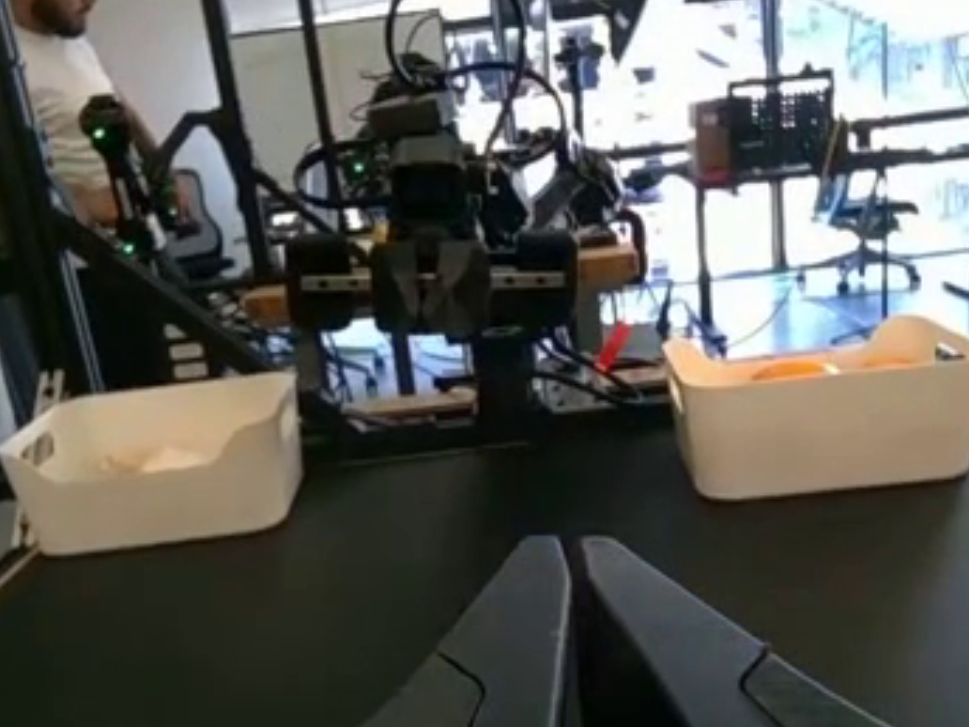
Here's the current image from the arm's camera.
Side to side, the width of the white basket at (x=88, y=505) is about 20.0 centimetres.
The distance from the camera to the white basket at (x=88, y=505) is 64.5 centimetres.
